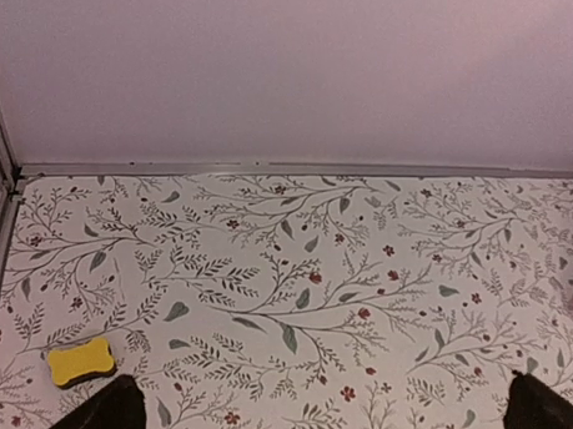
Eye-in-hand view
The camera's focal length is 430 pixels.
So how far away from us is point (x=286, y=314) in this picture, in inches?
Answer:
19.1
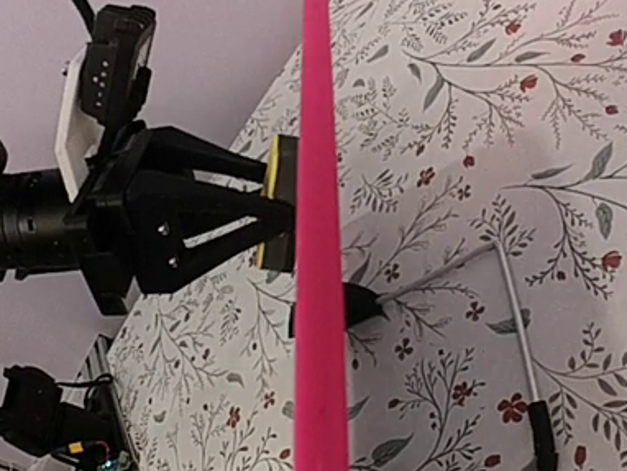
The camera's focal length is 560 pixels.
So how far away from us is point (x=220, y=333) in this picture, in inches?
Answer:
20.8
